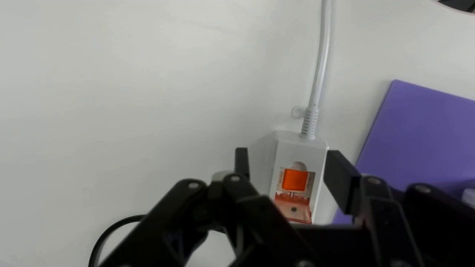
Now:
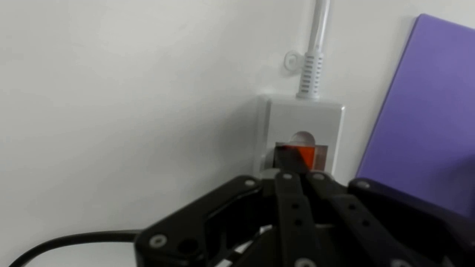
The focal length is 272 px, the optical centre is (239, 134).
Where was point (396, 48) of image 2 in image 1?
[376, 105]
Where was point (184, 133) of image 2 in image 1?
[223, 153]
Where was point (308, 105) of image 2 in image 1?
[303, 145]
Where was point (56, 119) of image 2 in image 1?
[143, 138]
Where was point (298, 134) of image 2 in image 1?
[296, 163]
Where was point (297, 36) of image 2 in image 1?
[303, 94]
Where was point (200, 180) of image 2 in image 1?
hidden
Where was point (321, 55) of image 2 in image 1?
[317, 110]
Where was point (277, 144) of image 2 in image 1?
[281, 168]
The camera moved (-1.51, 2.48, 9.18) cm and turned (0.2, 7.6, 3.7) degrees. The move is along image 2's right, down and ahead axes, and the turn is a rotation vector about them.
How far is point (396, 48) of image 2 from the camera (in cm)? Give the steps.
Same point in image 1: (376, 105)
Lens distortion: small
Corrected for the turn = (376, 105) rotated by (-0.2, -7.6, -3.7) degrees = (331, 100)
Parallax in x = 331 - 396 = -65 px
Pixels from centre = 331 - 239 = 92 px
Depth = (focal length · move right - pixels from centre · move ahead) / parallax = (272 · (-1.51) - 92 · 9.18) / (-65) = (-410.72 - 844.56) / (-65) = -1255.28 / (-65) = 19.3 cm
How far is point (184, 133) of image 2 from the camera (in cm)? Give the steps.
Same point in image 1: (223, 153)
Lens distortion: small
Corrected for the turn = (223, 153) rotated by (-0.2, -7.6, -3.7) degrees = (188, 156)
Parallax in y = 156 - 133 = 23 px
Pixels from centre = 156 - 134 = 22 px
Depth = (focal length · move down - pixels from centre · move ahead) / parallax = (272 · 2.48 - 22 · 9.18) / 23 = (674.56 - 201.96) / 23 = 472.6 / 23 = 20.5 cm
